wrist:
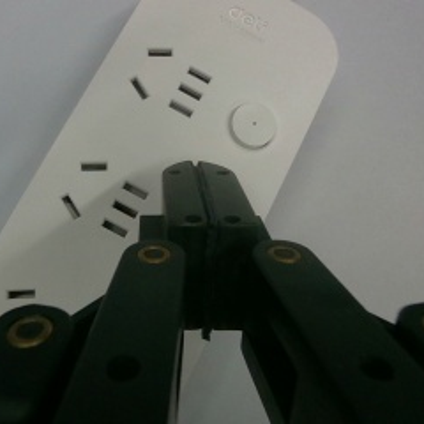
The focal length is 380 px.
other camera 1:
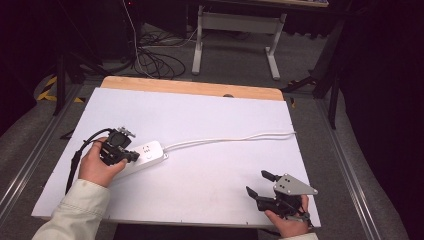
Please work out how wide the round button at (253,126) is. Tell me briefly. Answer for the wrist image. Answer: The round button at (253,126): about 15 mm.
